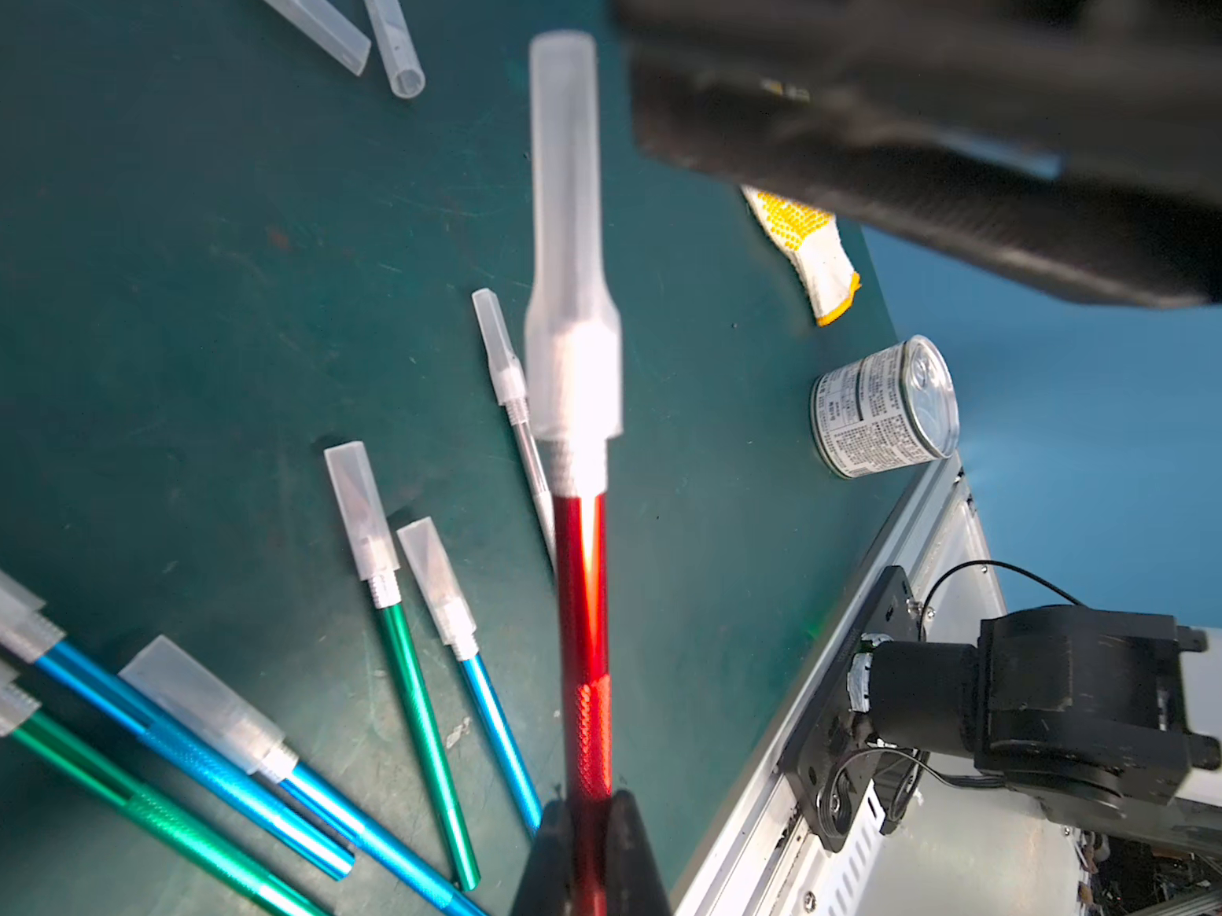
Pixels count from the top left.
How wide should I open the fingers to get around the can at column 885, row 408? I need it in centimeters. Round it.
Somewhere near 9 cm.

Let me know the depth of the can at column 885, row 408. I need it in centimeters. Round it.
Maybe 32 cm.

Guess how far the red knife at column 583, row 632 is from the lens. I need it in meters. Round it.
Looks like 0.08 m.

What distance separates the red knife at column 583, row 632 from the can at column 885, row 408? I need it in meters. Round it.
About 0.32 m.

